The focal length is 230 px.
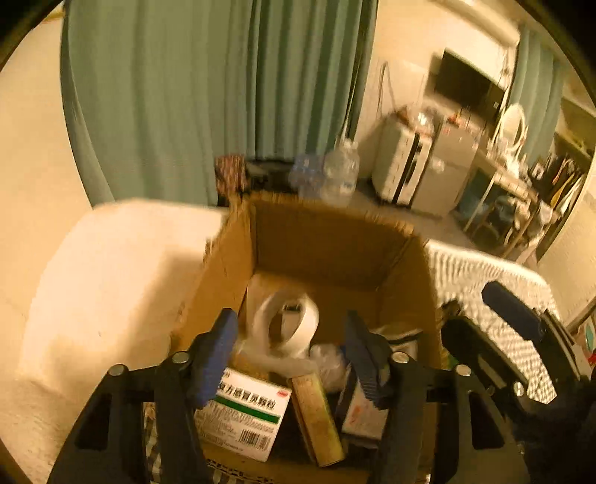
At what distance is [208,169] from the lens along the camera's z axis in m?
1.155

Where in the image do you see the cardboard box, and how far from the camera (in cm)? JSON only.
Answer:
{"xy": [328, 238], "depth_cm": 28.8}

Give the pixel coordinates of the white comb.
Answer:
[268, 357]

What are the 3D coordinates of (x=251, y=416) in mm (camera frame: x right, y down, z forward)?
(-32, 142, 163)

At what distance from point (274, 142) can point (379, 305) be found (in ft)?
6.176

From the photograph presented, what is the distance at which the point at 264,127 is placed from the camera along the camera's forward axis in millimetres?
1712

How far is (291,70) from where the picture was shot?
4.425ft

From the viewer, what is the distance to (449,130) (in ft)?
3.669

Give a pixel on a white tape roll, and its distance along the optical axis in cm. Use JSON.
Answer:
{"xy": [287, 324], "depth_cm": 25.6}

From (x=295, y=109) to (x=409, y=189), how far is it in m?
1.103

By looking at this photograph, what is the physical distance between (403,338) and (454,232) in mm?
1879

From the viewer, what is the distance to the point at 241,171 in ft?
4.998

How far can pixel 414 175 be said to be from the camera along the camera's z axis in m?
1.409

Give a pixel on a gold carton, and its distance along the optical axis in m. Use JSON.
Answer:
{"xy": [317, 421], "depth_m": 0.172}

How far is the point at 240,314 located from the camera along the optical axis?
0.313 meters

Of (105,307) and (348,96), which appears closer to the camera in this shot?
(105,307)

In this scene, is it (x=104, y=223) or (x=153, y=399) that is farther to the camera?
(x=104, y=223)

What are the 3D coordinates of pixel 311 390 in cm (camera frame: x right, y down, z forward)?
(2.2, 13.1, 19.3)

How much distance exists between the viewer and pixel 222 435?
14.9 centimetres

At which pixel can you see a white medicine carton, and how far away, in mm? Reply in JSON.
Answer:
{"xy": [246, 417], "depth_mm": 162}

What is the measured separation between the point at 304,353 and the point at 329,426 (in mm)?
95

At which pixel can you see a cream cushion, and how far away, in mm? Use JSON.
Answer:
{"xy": [112, 279], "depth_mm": 331}

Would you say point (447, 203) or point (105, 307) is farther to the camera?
point (447, 203)
